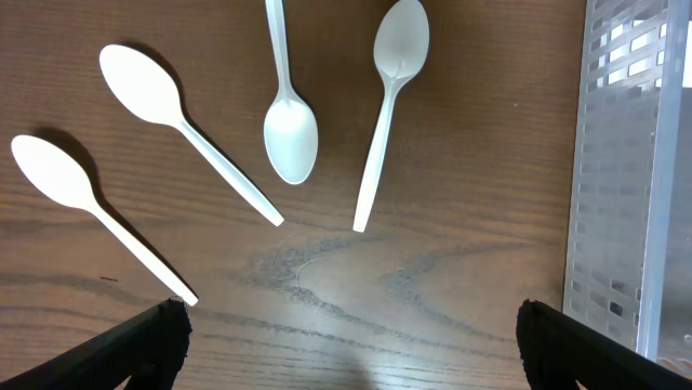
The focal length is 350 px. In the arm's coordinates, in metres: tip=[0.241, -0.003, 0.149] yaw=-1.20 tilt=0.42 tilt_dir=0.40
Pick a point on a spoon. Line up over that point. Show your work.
Spoon: at (141, 82)
Spot straight below the gripper: (350, 234)
Offset right in the image ≈ -0.147 m
Offset up in the image ≈ 0.107 m
Image right, in the arm's axes = (cos(yaw), sin(yaw)) = (cos(-1.20), sin(-1.20)) = (0.362, -0.932)
Image up, in the arm's axes = (-sin(yaw), cos(yaw)) = (0.932, 0.362)
Move = offset right × image right + offset up × image up = -0.147 × (0.362, -0.932) + 0.107 × (0.932, 0.362) = (0.047, 0.176) m
Goal = tip + move = (0.241, -0.003) + (0.047, 0.176) = (0.288, 0.173) m
Length of the move = √(0.047² + 0.176²) = 0.182 m
Lined up before moving (within 0.02 m)? 0.182 ≥ 0.02, so no
